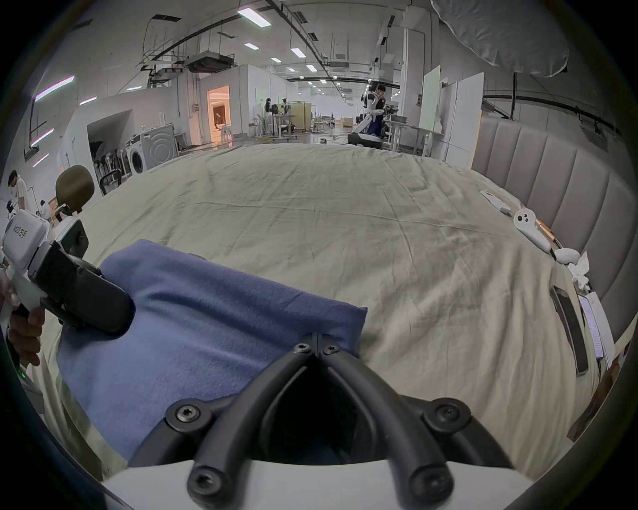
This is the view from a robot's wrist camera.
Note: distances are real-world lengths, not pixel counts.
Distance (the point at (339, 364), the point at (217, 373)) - 8.2 centimeters.
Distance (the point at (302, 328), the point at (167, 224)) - 28.3 centimeters.
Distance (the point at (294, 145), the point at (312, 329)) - 88.7 centimeters.
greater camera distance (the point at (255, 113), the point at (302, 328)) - The point at (255, 113).
